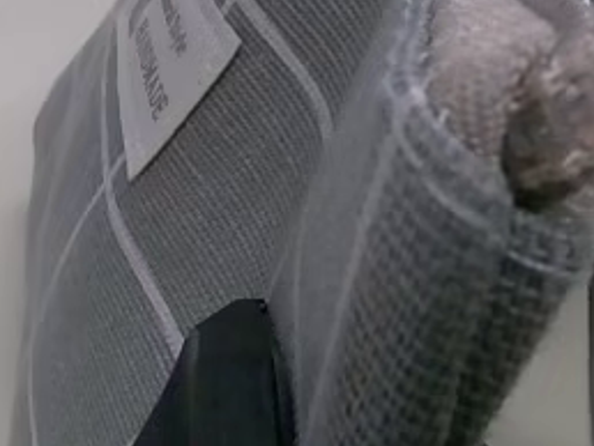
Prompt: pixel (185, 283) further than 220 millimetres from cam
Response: no

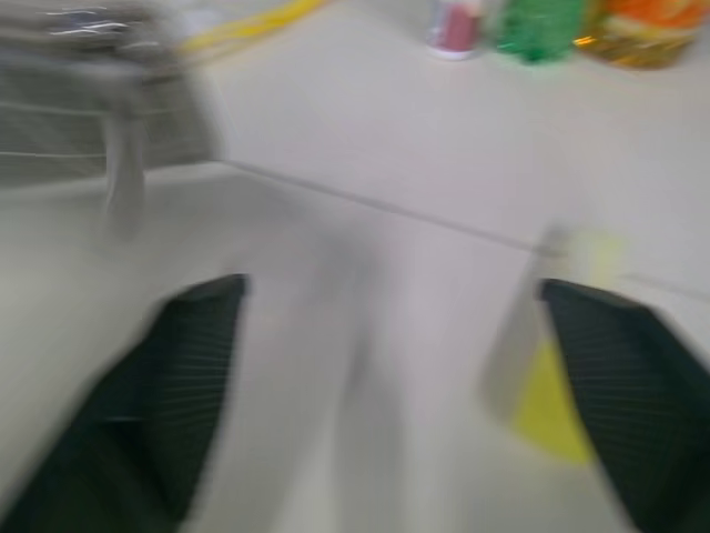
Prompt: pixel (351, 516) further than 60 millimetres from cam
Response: yes

